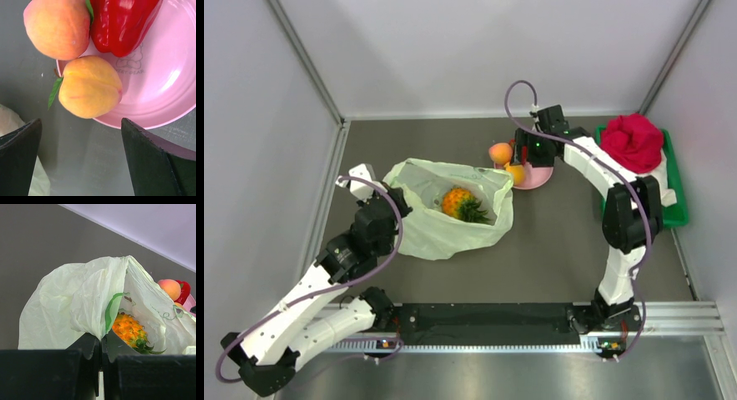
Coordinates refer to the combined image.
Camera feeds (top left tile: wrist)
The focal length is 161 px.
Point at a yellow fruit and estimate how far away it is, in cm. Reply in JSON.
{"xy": [90, 87], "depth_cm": 17.1}
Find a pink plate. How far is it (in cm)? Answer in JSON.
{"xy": [175, 82], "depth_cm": 20.5}
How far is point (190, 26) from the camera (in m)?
0.18
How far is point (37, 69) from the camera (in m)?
0.28
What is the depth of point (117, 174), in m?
0.28
